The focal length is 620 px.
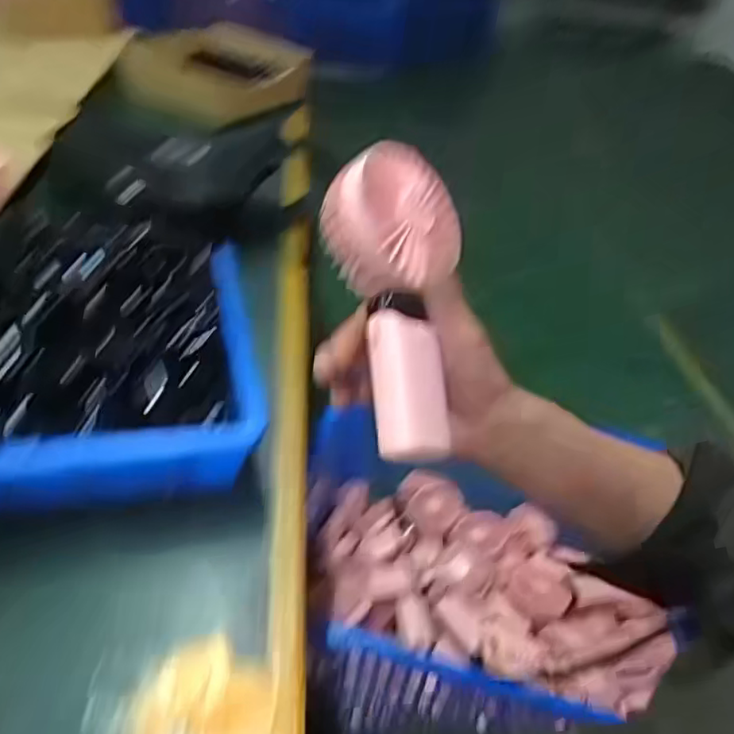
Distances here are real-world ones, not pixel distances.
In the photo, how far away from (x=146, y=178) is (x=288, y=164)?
0.152 m

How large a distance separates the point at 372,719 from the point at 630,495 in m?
0.556

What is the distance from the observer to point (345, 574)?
105.3cm

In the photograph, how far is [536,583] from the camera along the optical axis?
948 mm

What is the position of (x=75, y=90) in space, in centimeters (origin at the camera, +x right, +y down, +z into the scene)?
(-50.2, -47.6, 107.0)

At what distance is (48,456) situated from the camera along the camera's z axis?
0.367 meters

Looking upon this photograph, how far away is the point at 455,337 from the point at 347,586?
79.0 centimetres

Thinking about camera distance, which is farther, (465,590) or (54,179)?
(465,590)

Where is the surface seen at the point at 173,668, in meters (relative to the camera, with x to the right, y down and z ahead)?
(-0.107, 0.166, 0.343)

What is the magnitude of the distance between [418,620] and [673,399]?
4.593 ft

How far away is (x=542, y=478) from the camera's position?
0.393m

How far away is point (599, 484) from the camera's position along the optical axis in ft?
1.313

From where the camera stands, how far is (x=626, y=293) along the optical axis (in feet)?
6.621

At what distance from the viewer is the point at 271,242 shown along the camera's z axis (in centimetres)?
70.8

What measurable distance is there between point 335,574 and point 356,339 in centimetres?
77.6

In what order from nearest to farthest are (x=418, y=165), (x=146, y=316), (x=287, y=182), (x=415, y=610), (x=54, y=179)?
(x=418, y=165) → (x=146, y=316) → (x=54, y=179) → (x=287, y=182) → (x=415, y=610)

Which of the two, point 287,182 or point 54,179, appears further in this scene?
point 287,182

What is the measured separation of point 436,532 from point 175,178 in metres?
0.680

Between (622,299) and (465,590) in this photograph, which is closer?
(465,590)

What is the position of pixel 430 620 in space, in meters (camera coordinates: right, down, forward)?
(0.090, 0.357, 0.875)

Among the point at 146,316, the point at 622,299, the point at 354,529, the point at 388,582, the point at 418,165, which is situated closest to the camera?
the point at 418,165

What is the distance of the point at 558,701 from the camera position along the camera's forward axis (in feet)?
2.213

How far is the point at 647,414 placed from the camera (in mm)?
2026
